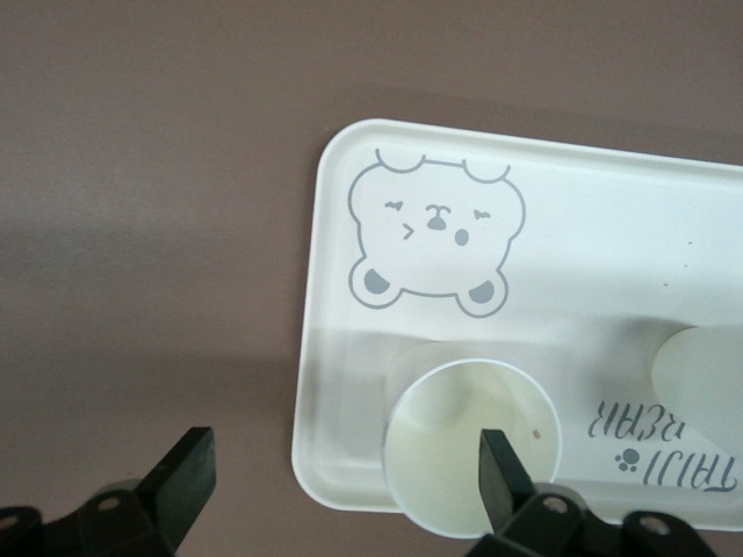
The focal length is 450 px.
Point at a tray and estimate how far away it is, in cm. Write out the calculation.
Location: (558, 260)
Edges: (305, 311), (677, 331)
Size in pixels = sqrt((677 - 305)**2 + (331 - 311)**2) = 373 px
Real size ~ 22.8 cm
Depth = focal length * real size / size in pixels = 450 * 22.8 / 373 = 27.5 cm
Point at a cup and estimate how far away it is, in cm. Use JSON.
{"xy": [449, 393], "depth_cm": 26.7}
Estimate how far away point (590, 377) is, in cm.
27.4
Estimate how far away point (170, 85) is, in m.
0.246
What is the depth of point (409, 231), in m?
0.259
